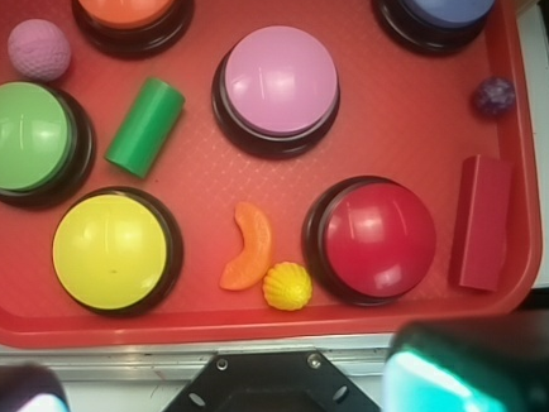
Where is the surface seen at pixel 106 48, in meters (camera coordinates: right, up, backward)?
(-0.116, 0.111, -0.287)

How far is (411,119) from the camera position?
316 mm

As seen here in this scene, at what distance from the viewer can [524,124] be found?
0.316 m

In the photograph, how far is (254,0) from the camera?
1.024 ft

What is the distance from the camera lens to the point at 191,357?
0.890 feet

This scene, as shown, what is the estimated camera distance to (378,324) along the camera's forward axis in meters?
0.282

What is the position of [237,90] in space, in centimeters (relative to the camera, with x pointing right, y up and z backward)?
(-2.3, 7.3, -26.9)

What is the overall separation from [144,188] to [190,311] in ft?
0.295

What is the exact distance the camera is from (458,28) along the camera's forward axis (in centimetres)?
30.6

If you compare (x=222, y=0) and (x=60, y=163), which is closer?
(x=60, y=163)

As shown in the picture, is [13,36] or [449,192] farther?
[449,192]

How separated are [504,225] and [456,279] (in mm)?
53

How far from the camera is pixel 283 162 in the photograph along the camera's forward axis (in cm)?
29.8

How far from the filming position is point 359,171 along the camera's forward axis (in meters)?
0.305

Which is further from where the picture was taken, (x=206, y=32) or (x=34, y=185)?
(x=206, y=32)

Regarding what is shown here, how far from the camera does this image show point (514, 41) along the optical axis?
0.326 meters

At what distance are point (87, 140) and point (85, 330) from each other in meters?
0.126

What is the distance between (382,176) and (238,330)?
0.148 m

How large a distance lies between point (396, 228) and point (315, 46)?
12.7 centimetres

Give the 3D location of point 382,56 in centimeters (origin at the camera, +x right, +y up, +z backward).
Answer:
(7.9, 11.0, -31.9)

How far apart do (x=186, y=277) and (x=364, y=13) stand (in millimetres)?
234
